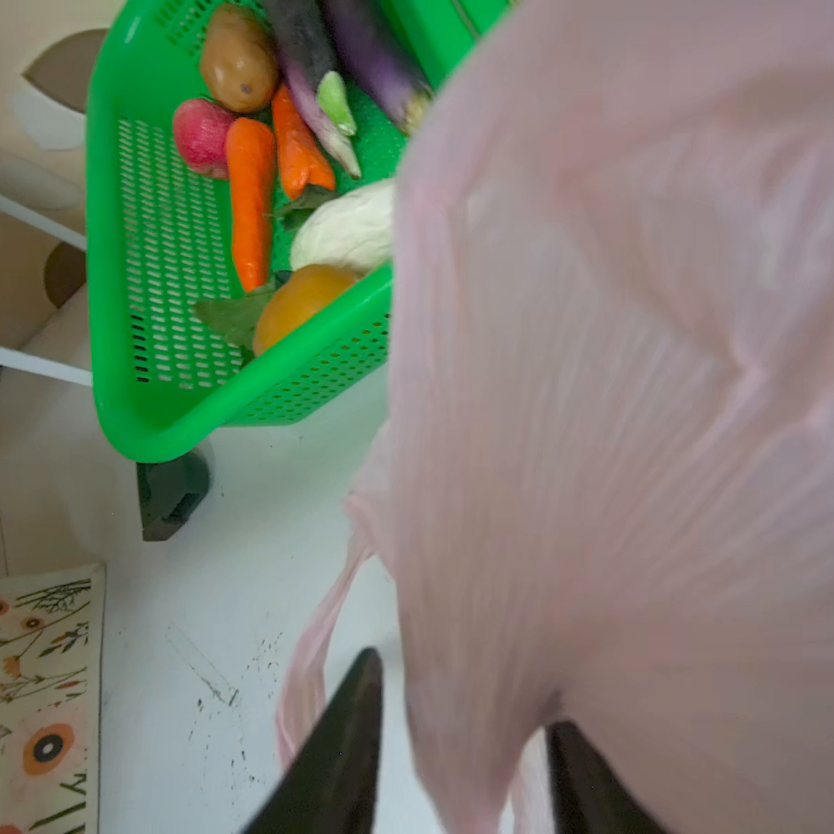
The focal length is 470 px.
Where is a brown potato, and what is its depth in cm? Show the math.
Position in the image: (241, 74)
Edge pixels: (202, 50), (277, 68)
Apparent span = √((277 − 202)² + (68 − 50)²) = 77 px
Actual span ≈ 5.6 cm
Distance = focal length × actual span / apparent span = 470 × 5.6 / 77 = 34.2 cm
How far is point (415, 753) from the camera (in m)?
0.101
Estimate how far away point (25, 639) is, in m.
0.348
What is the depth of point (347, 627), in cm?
27.2
